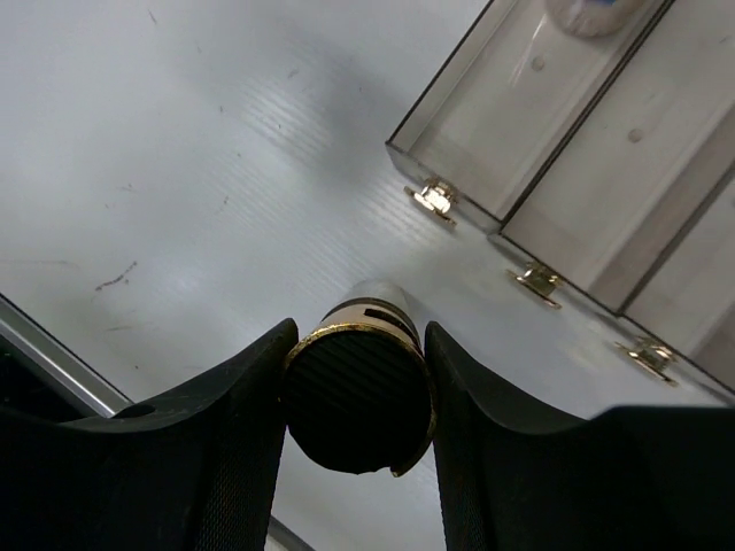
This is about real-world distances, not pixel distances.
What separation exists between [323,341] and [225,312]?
0.797ft

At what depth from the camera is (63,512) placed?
4.7 centimetres

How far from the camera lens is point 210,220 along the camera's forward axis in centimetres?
32.9

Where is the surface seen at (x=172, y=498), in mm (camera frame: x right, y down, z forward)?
(-29, 32, 63)

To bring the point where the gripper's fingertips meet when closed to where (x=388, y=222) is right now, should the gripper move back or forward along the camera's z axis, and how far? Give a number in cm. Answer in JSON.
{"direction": "forward", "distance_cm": 16.6}

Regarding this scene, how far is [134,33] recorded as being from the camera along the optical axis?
329 millimetres

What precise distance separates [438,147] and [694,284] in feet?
0.632

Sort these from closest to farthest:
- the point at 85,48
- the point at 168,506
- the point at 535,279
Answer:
the point at 168,506
the point at 535,279
the point at 85,48

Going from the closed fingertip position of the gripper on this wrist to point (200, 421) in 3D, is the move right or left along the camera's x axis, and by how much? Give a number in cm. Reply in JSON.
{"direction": "left", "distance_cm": 2.3}

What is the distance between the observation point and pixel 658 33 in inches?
11.43

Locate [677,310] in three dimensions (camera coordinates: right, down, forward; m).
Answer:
(0.199, 0.025, 0.297)

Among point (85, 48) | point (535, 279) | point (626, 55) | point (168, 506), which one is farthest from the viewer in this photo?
point (85, 48)

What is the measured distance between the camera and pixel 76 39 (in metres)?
0.334

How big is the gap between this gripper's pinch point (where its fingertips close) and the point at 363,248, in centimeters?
17.2

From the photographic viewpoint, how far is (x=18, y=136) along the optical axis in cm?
34.3

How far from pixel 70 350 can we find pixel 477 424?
0.377 meters

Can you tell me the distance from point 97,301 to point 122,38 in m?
0.198

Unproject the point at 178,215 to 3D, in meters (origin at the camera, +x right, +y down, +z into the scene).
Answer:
(-0.147, -0.042, 0.331)

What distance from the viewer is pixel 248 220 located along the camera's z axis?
1.068ft

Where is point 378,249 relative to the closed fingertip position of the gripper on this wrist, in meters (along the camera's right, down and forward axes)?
(0.006, -0.035, 0.167)

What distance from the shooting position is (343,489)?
1.072 ft

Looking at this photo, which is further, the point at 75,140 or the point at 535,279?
the point at 75,140

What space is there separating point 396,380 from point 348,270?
8.43 inches

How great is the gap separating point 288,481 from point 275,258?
0.540 feet

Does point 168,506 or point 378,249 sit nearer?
point 168,506

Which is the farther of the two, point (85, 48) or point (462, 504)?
point (85, 48)

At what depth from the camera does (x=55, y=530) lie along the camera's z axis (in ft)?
0.149
